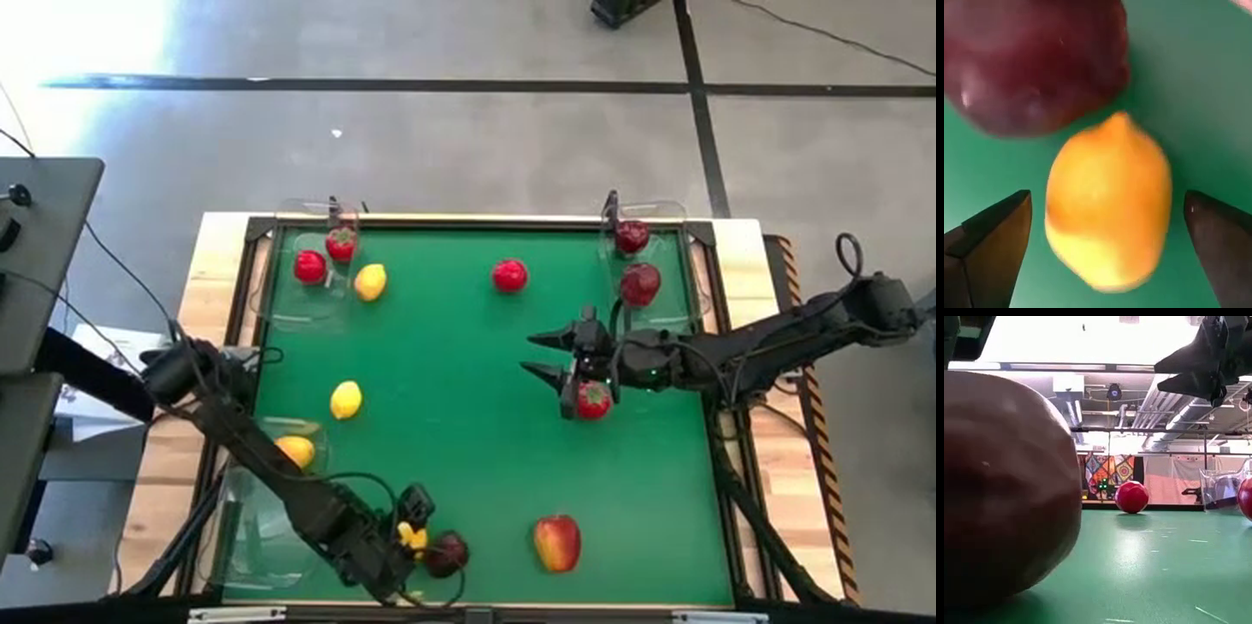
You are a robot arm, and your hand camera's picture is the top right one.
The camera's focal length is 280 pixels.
The gap between the jaw tips and the lemon at <1108, 201> is about 0.02 metres.
